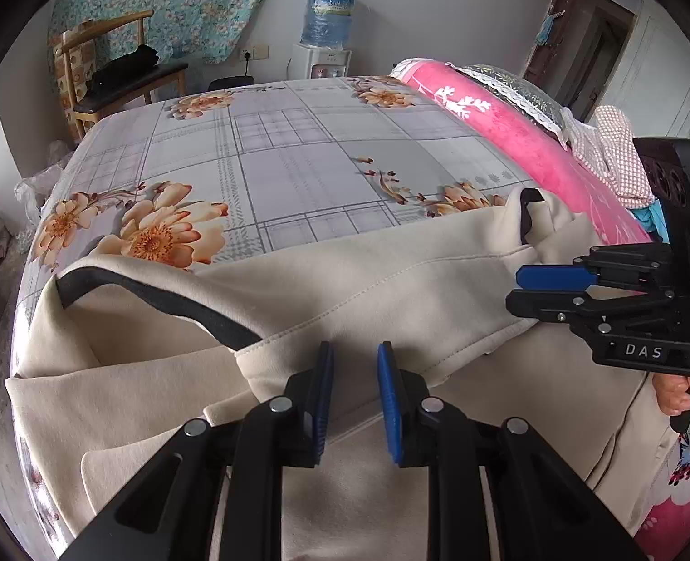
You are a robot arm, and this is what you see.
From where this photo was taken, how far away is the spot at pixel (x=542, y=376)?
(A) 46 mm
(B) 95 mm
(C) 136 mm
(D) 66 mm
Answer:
C
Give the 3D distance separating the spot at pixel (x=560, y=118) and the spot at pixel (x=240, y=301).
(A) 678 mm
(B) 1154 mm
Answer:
A
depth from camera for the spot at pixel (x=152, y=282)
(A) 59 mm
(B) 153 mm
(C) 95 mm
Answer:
C
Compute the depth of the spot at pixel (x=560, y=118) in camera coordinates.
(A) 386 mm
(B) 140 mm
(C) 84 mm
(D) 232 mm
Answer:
A
